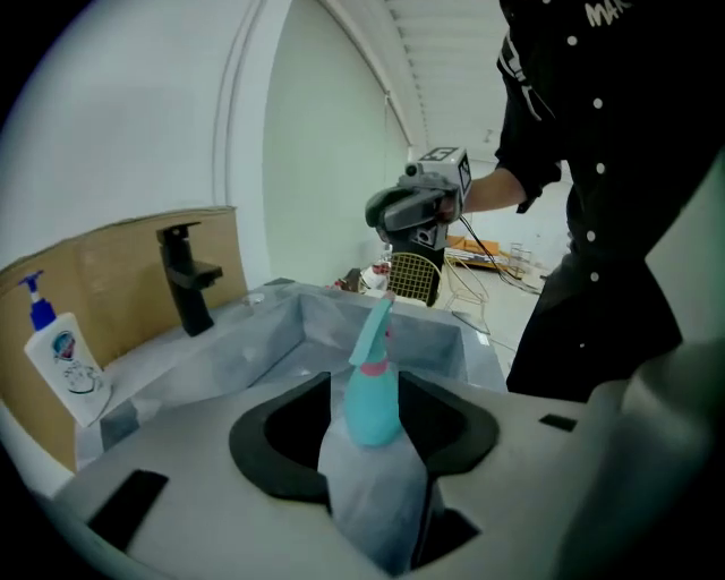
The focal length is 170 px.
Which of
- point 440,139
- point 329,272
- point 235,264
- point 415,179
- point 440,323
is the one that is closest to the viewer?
point 415,179

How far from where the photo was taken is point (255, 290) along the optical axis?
0.389 m

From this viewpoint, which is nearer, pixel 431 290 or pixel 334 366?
pixel 334 366

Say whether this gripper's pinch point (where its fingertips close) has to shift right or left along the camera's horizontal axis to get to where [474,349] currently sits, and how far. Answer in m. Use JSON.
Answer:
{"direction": "right", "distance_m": 0.158}

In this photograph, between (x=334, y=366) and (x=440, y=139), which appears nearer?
(x=334, y=366)

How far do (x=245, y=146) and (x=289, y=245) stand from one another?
46.9 centimetres

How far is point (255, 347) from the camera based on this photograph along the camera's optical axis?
279 mm

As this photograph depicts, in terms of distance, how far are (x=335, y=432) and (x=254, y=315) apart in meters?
0.239

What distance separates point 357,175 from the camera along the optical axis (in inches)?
45.18

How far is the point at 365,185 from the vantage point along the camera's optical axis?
1307 millimetres

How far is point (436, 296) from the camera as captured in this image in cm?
121.7

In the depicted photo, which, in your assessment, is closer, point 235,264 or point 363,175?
point 235,264

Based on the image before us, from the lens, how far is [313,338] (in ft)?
1.372

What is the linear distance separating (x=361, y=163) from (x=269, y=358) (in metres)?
1.431

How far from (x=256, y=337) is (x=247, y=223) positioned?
10.68 inches

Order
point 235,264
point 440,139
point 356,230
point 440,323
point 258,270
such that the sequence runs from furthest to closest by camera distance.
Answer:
point 440,139, point 356,230, point 258,270, point 235,264, point 440,323

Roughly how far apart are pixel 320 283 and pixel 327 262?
14.8 cm

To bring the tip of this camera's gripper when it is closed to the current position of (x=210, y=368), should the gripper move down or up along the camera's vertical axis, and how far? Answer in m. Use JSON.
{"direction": "down", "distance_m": 0.067}

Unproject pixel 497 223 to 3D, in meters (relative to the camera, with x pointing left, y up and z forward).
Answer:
(-2.795, 1.333, 2.810)

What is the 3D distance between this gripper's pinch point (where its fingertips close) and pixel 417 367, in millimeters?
257

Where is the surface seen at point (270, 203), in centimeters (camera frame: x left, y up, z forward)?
(35.2, 33.3, 57.7)

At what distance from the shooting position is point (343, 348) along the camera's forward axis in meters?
0.392

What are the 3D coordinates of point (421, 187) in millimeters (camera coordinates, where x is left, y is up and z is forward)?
(-84, 139, 206)

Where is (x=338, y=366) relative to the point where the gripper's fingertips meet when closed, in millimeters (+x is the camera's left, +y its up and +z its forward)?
(58, -117, 242)

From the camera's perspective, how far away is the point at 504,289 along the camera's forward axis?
2338mm

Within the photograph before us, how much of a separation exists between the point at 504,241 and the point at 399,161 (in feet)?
8.831

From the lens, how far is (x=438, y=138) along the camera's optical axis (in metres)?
2.575
